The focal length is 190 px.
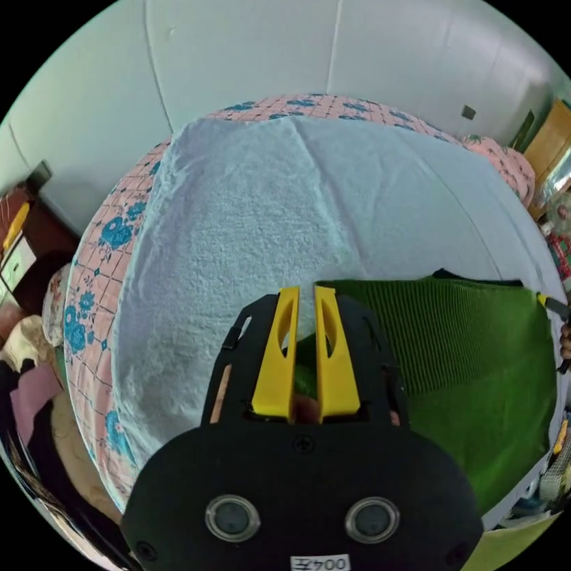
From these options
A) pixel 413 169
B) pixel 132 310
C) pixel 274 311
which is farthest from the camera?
pixel 413 169

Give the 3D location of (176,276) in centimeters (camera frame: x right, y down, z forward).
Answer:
(-14.1, -1.3, 23.0)

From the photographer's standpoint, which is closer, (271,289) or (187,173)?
(271,289)

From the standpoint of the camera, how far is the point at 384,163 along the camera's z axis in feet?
1.120

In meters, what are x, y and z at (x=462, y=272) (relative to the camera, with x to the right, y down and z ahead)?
(0.291, -0.026, 0.239)

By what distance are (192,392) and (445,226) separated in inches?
18.27

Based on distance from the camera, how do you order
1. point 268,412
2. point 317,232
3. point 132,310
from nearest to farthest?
point 268,412, point 132,310, point 317,232

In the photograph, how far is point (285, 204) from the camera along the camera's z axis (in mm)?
281

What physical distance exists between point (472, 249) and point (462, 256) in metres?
0.049

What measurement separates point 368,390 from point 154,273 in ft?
0.864

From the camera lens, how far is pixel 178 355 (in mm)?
189

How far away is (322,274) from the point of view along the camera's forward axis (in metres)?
0.234

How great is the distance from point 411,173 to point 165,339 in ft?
1.760

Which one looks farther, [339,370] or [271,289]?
[271,289]

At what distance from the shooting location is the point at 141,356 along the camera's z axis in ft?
0.569

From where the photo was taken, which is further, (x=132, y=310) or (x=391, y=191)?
(x=391, y=191)

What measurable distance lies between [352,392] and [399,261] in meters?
0.240

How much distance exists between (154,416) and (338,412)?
203 mm

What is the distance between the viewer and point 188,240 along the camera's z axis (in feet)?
0.831

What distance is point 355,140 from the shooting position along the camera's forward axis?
376mm

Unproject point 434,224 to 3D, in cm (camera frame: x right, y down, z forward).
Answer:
(26.3, -11.3, 27.6)

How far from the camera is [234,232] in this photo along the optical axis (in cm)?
26.0

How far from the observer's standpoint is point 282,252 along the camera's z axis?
0.811 feet
